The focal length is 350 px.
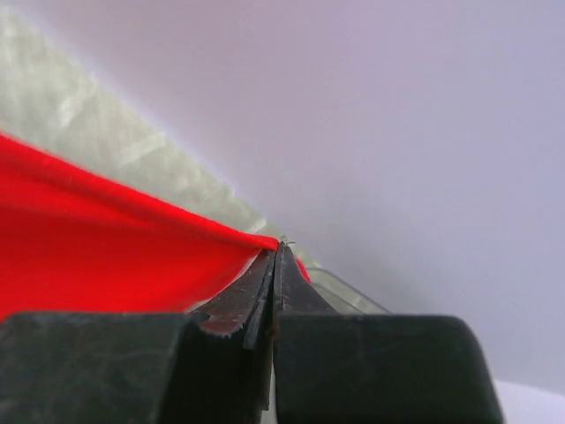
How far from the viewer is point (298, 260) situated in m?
0.43

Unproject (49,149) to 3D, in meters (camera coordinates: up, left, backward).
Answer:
(0.059, 0.234, -0.336)

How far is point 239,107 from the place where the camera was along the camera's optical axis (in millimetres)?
290

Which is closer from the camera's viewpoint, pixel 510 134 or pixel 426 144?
pixel 510 134

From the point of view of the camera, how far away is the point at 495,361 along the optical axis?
0.41 metres

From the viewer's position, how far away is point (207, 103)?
313 mm

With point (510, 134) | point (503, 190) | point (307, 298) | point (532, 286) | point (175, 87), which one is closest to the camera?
point (307, 298)

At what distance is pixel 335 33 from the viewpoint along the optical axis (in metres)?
0.19

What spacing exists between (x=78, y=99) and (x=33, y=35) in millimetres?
75

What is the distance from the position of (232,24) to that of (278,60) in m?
0.04

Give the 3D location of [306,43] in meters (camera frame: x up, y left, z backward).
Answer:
(0.098, -0.010, -0.203)

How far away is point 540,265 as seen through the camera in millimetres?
243

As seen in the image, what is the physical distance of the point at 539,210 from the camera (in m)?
0.21

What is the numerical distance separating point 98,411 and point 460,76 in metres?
0.19

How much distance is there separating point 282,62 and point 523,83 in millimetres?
136

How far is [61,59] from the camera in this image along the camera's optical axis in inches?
14.02

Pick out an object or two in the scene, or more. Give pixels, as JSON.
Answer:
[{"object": "cloth", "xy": [105, 256]}]
